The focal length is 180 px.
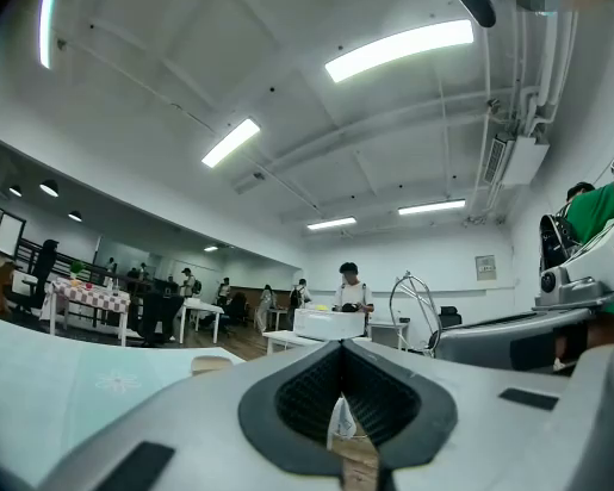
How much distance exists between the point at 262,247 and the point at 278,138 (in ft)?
8.566

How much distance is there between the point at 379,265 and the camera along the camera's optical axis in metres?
4.200

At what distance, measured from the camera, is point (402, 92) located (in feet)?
5.280

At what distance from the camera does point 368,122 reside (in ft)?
6.579

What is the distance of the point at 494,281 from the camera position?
2.513m

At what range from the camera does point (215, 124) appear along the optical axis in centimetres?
258.2

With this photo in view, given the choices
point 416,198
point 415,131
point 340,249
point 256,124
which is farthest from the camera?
point 340,249

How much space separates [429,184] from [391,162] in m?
0.943

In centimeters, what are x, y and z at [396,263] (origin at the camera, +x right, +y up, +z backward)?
(214.2, -43.9, -395.9)

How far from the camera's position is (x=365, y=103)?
1.896 meters

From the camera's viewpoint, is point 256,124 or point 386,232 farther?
point 386,232

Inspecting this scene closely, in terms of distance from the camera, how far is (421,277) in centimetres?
352.7

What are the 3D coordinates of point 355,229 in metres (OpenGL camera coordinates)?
(1.273, 0.434, -4.583)

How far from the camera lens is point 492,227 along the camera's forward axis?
276.9cm

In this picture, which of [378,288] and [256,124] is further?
[378,288]

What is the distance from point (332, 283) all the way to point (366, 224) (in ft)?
6.079

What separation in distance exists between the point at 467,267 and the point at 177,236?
7796 millimetres

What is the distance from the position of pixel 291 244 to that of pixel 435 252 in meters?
3.895

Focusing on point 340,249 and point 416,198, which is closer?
point 416,198

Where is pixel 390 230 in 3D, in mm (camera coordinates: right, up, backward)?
(2128, 403, -4284)

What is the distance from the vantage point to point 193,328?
3878 mm

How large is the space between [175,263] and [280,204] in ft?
12.083

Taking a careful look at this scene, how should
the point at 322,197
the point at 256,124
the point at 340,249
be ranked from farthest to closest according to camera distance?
1. the point at 340,249
2. the point at 322,197
3. the point at 256,124
